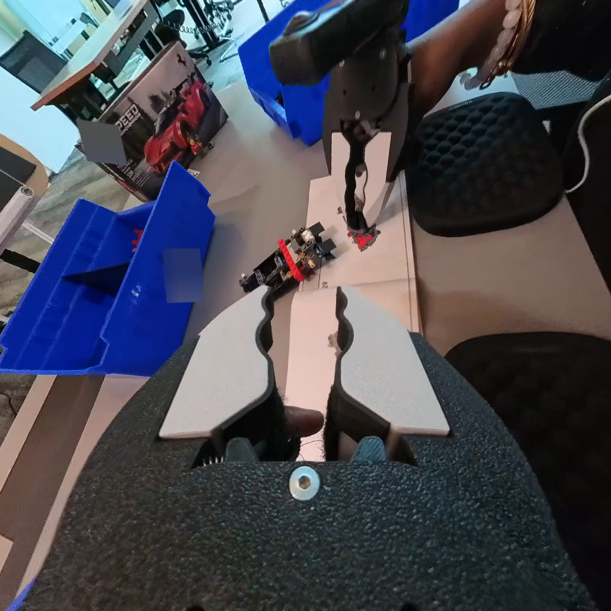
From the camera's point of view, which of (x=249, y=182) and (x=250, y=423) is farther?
(x=249, y=182)

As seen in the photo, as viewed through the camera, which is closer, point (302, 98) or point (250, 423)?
point (250, 423)

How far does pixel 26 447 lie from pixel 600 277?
27.77 inches

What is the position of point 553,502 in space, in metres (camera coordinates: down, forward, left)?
(0.111, 0.145, -0.140)

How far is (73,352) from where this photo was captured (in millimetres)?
384

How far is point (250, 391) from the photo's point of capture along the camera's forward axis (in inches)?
2.87

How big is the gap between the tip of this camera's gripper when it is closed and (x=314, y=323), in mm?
127

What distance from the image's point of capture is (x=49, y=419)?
0.389 meters

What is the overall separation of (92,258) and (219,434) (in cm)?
49.9

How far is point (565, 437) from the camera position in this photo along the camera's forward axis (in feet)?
0.503

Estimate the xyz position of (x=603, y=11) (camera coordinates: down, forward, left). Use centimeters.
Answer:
(-22.9, 20.0, -23.3)

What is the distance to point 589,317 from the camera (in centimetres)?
18.7

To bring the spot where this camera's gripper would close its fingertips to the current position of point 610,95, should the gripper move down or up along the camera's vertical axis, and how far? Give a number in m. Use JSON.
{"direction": "up", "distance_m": 0.145}

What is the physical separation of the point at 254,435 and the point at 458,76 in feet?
1.619

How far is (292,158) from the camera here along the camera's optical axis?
0.423 meters

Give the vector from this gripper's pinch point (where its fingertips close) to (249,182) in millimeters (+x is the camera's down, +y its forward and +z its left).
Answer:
(-205, 301, 97)

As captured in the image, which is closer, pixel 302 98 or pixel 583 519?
pixel 583 519

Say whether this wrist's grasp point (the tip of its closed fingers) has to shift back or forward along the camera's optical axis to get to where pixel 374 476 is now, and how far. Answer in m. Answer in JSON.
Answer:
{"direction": "back", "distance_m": 0.094}

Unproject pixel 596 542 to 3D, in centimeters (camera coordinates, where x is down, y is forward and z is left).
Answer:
(12.3, 13.3, -15.1)

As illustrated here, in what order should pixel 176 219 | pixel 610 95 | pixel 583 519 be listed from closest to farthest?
1. pixel 583 519
2. pixel 610 95
3. pixel 176 219

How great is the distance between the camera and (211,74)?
2.828 m

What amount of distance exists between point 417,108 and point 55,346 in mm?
534

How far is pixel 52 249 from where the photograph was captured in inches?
14.92

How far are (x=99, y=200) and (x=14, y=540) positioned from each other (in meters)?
3.250

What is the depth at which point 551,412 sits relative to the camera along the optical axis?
160mm

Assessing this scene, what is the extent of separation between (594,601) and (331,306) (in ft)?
0.759

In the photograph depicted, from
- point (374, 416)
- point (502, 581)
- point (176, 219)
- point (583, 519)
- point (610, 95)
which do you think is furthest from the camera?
point (176, 219)
